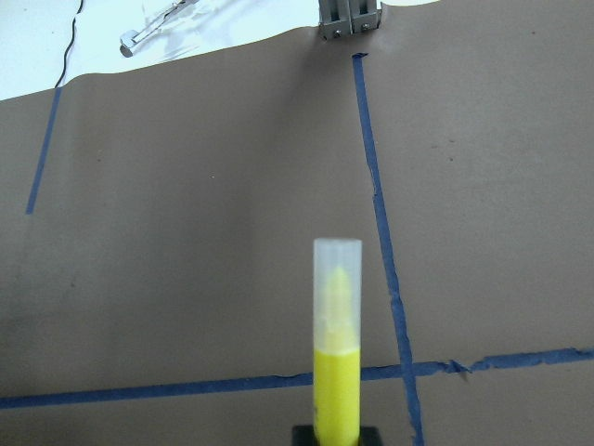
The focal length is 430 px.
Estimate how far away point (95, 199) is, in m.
0.489
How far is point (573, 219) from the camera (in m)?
0.363
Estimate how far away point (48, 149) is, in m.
0.540
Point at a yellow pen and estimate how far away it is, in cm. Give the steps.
Position in the image: (337, 255)
Opposite edges: (314, 342), (359, 342)
Apparent size = 359 - 314 = 45 px
Physical size ≈ 1.4 cm
Distance from the camera = focal length * physical size / apparent size = 430 * 1.4 / 45 = 13.4 cm
